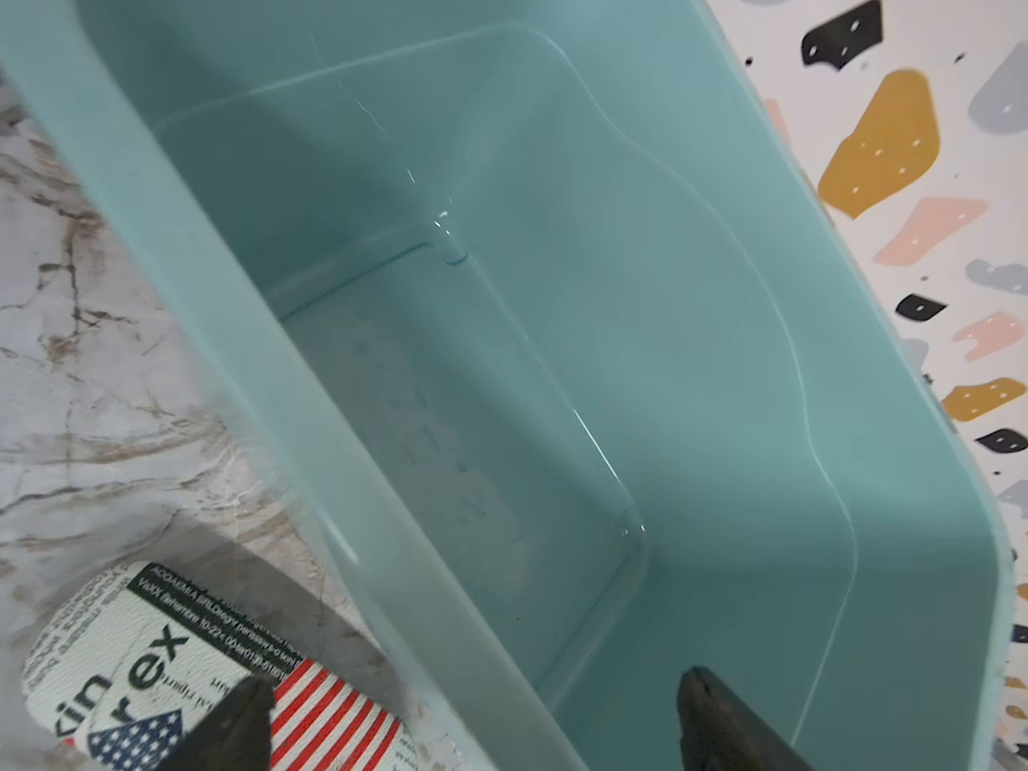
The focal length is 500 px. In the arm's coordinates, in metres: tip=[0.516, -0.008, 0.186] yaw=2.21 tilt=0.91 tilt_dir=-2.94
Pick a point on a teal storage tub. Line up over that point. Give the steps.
Teal storage tub: at (448, 187)
Where the gripper would land: (468, 696)
Gap right in the picture: about 0.052 m (measured in the arm's xy plane; from this camera angle, the point appears left of the landing spot)
Gap up in the picture: about 0.231 m
Picture right, in the arm's axes = (cos(yaw), sin(yaw)) = (cos(2.21), sin(2.21)) = (-0.597, 0.803)
Picture up, in the arm's axes = (-sin(yaw), cos(yaw)) = (-0.803, -0.597)
Move = gap right * picture right + gap up * picture up = 0.052 * (-0.597, 0.803) + 0.231 * (-0.803, -0.597) = (-0.217, -0.096) m
Goal = tip + move = (0.516, -0.008) + (-0.217, -0.096) = (0.299, -0.104) m
Distance to move = sqrt((-0.217)^2 + (-0.096)^2) = 0.237 m
Already lined up (within 0.02 m)? 0.237 >= 0.02, so no
